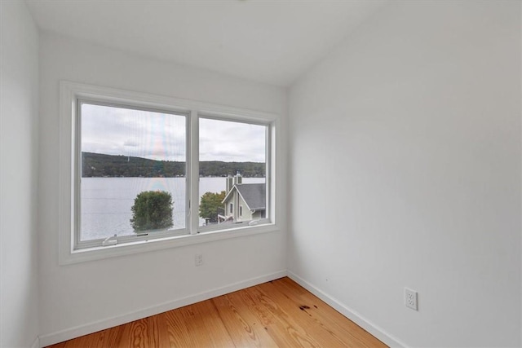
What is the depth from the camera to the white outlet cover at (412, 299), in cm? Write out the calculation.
Opposite edges: (411, 289), (411, 309)
Actual span across the view ≈ 13.7 cm
Span in the image = 309 - 289 = 20 px
Focal length ≈ 230 px
Distance from the camera = focal length * actual span / span in the image = 230 * 13.7 / 20 = 157.6 cm
